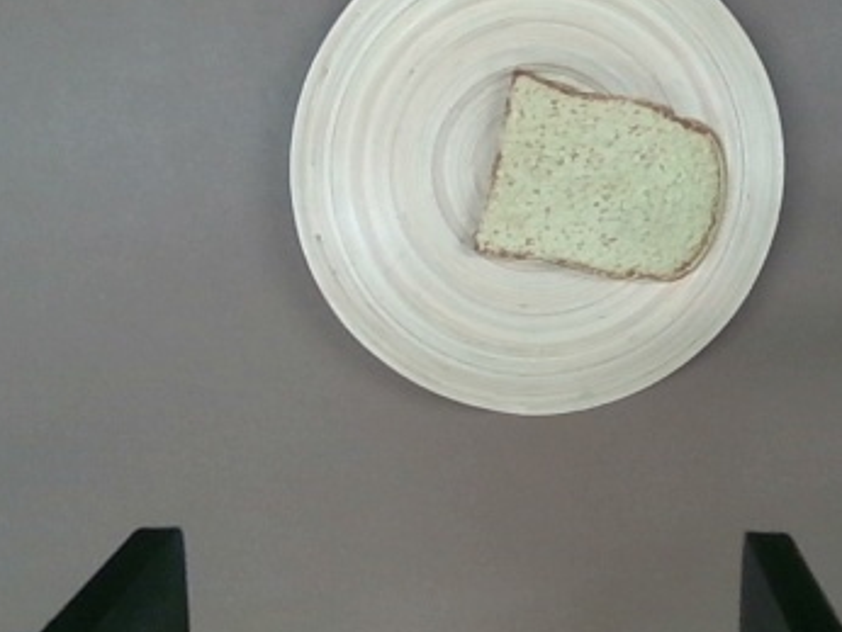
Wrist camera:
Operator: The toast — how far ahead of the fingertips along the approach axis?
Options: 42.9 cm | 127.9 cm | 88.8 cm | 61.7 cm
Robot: 42.9 cm
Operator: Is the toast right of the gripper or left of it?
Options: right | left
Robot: right
